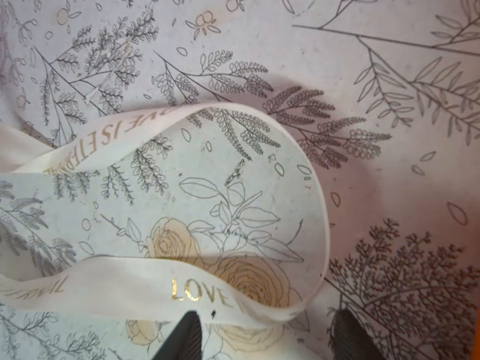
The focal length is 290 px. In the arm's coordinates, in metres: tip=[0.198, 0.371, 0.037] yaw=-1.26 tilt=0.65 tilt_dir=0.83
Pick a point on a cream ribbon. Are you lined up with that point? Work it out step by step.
Cream ribbon: at (134, 283)
Going straight down, the gripper lands at: (286, 302)
Gap right in the picture ~ -0.074 m
Gap up in the picture ~ 0.001 m
Picture right, in the arm's axes = (cos(yaw), sin(yaw)) = (cos(-1.26), sin(-1.26)) = (0.306, -0.952)
Picture up, in the arm's axes = (-sin(yaw), cos(yaw)) = (0.952, 0.306)
Move = gap right * picture right + gap up * picture up = -0.074 * (0.306, -0.952) + 0.001 * (0.952, 0.306) = (-0.022, 0.071) m
Target = tip + move = (0.198, 0.371) + (-0.022, 0.071) = (0.176, 0.442) m
Distance to move = sqrt((-0.022)**2 + 0.071**2) = 0.074 m
Lined up (within 0.02 m)? 0.074 >= 0.02, so no
